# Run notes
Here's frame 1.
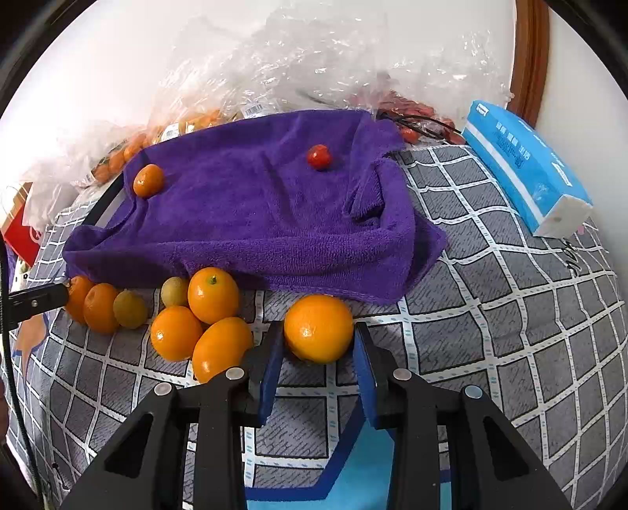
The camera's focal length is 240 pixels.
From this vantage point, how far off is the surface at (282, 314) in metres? 0.136 m.
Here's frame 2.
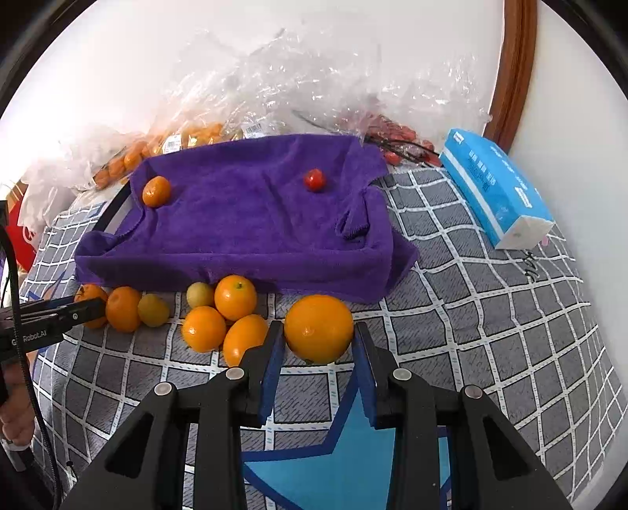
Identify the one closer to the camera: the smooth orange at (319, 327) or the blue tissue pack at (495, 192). The smooth orange.
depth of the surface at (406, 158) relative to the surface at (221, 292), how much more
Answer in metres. 0.134 m.
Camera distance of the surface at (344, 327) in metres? 0.102 m.
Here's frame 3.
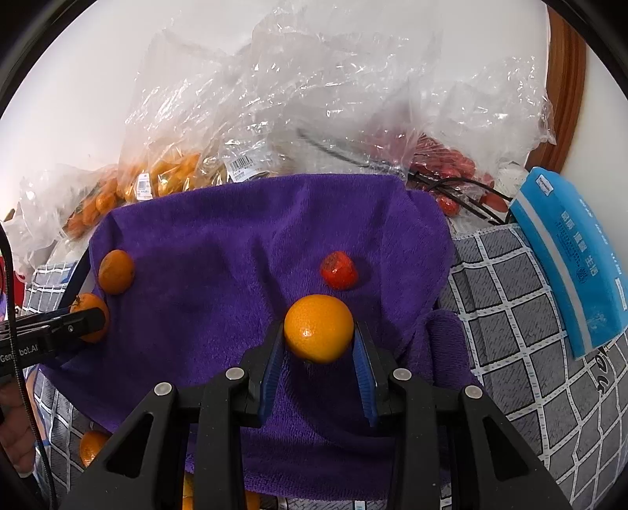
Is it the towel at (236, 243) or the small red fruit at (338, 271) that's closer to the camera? The small red fruit.
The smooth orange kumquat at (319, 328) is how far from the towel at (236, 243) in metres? 0.116 m.
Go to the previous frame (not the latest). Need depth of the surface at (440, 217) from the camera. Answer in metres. 0.227 m.
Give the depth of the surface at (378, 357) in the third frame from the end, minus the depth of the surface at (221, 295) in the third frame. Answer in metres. -0.075 m.
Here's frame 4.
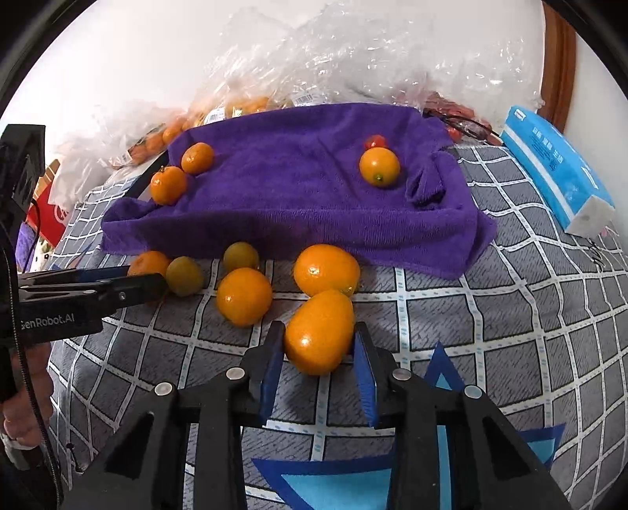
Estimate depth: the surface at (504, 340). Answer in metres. 0.100 m.
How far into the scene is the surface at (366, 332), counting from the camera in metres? 0.102 m.
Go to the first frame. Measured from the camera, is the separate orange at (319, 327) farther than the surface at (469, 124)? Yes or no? No.
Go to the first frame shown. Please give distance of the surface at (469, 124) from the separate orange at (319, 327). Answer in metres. 0.269 m.
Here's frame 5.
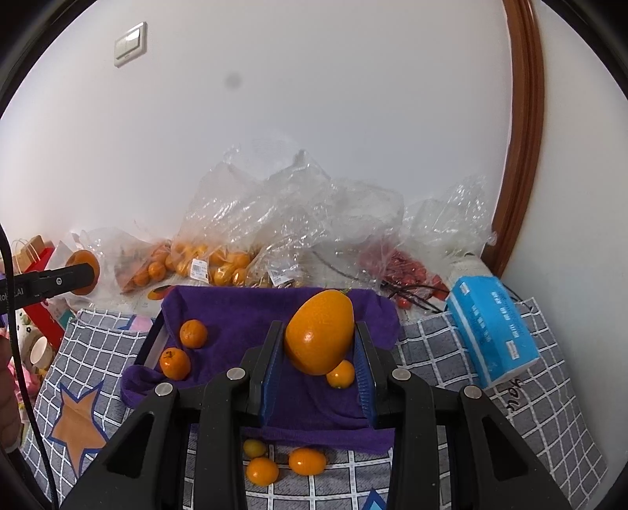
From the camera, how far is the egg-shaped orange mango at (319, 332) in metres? 0.100 m.
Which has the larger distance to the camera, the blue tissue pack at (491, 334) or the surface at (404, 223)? The surface at (404, 223).
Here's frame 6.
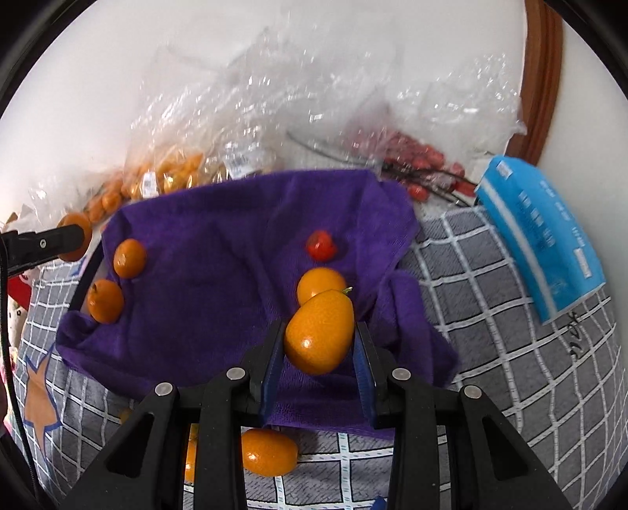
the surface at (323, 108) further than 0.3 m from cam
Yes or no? No.
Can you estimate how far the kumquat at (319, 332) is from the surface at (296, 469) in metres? 0.098 m.
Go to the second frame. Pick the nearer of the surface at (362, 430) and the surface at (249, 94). The surface at (362, 430).
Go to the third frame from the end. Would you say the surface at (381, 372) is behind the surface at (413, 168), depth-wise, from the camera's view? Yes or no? No.
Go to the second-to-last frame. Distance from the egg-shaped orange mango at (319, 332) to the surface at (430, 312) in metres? 0.294 m.
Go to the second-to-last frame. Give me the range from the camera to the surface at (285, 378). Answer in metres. 0.270 m.
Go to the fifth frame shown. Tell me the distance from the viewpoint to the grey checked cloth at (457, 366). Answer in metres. 0.252 m.
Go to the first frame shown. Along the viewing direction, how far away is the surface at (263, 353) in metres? 0.088 m.
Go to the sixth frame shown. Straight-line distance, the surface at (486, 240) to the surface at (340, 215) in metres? 0.138 m.
